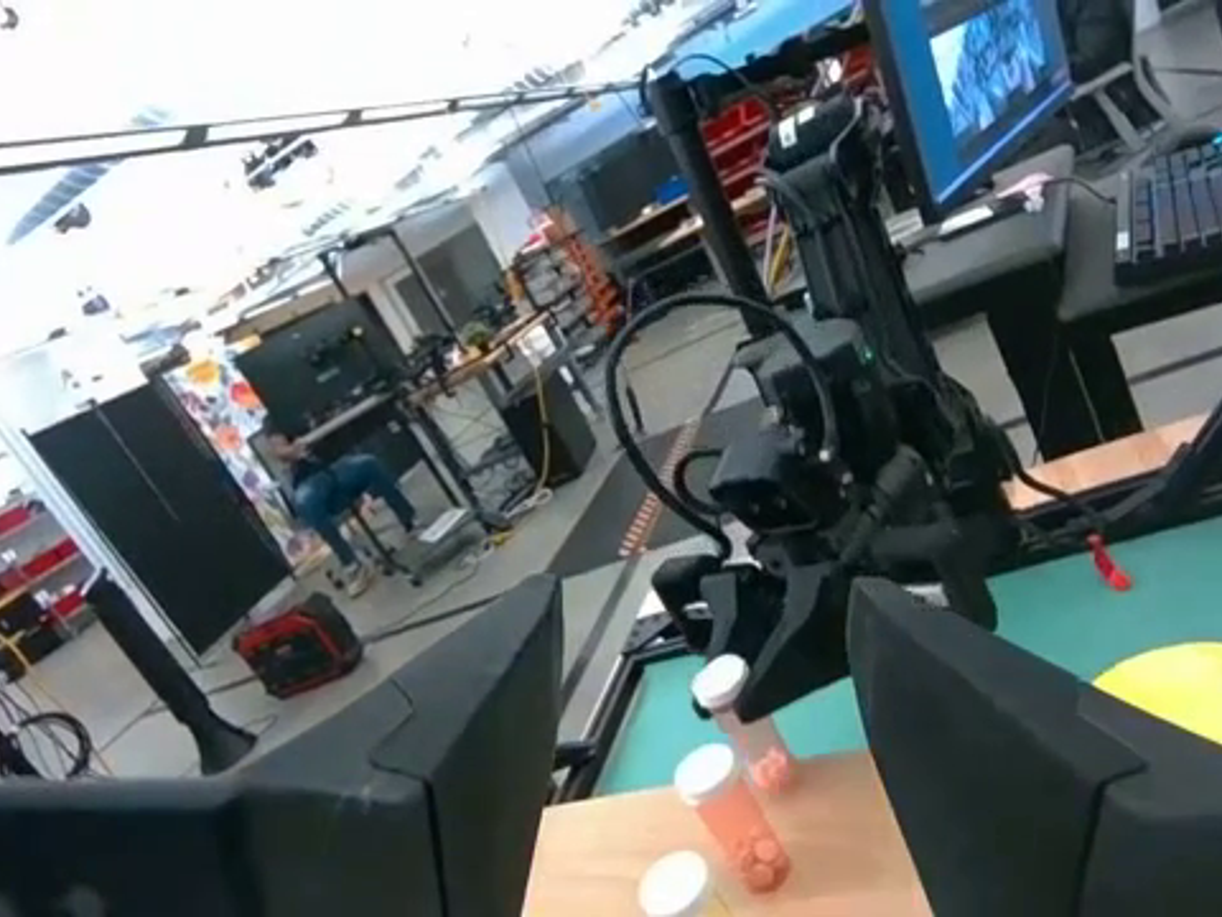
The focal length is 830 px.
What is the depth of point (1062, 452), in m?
1.08
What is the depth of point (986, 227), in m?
1.15
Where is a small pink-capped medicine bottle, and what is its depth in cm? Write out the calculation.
Location: (754, 737)
Edge pixels: (710, 661), (775, 791)
Size in pixels = √((775 − 710)² + (791 − 661)²) = 145 px
Physical size ≈ 7.1 cm
Distance from the camera = focal length × physical size / size in pixels = 830 × 7.1 / 145 = 40.6 cm
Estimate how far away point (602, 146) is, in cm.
523.8
